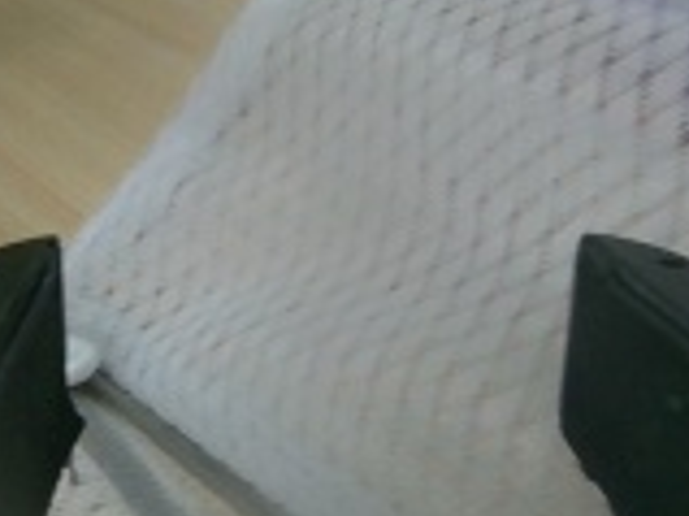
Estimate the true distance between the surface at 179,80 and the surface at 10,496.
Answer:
~0.15 metres
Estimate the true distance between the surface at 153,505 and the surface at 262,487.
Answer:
~0.02 metres
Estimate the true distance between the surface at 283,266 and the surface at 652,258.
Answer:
~0.09 metres
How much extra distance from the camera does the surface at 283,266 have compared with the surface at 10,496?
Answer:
~0.10 metres
